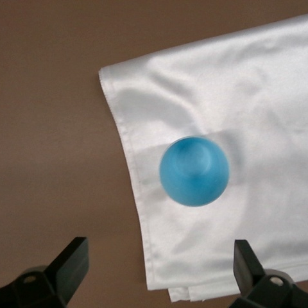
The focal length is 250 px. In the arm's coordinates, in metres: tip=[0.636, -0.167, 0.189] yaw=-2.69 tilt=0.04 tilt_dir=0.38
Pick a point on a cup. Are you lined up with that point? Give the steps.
Cup: at (194, 171)
Going straight down, the gripper lands at: (175, 189)
Gap right in the picture ≈ 0.025 m
Gap up in the picture ≈ 0.038 m
Picture right, in the arm's axes = (cos(yaw), sin(yaw)) = (cos(-2.69), sin(-2.69)) = (-0.900, -0.436)
Picture up, in the arm's axes = (-sin(yaw), cos(yaw)) = (0.436, -0.900)
Move = gap right · picture right + gap up · picture up = 0.025 · (-0.900, -0.436) + 0.038 · (0.436, -0.900) = (-0.006, -0.045) m
New position = tip + move = (0.636, -0.167) + (-0.006, -0.045) = (0.630, -0.212) m
Distance to move = √((-0.006)² + (-0.045)²) = 0.045 m
Lined up (within 0.02 m)? 0.045 ≥ 0.02, so no
